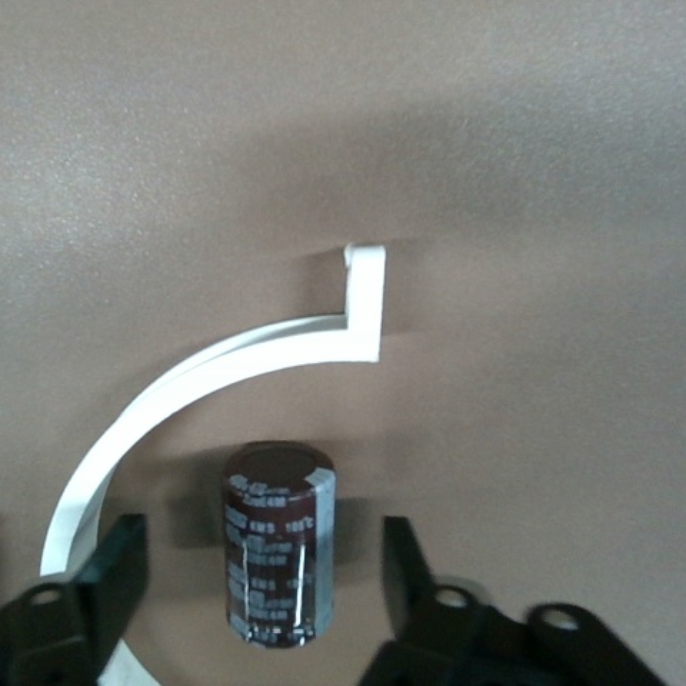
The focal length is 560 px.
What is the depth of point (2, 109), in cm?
13.5
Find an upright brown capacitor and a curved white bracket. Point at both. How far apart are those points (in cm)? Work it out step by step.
Upright brown capacitor: pixel (280, 543), depth ≈ 13.2 cm
Curved white bracket: pixel (223, 378), depth ≈ 12.8 cm
Offset in the image plane ≈ 4.2 cm
Depth offset = 13.2 − 12.8 = 0.4 cm
Straight-line distance = √(offset in the image plane² + depth offset²) = √(4.2² + 0.4²) = 4.2 cm
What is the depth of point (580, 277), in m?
0.144
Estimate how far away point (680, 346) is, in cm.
14.8
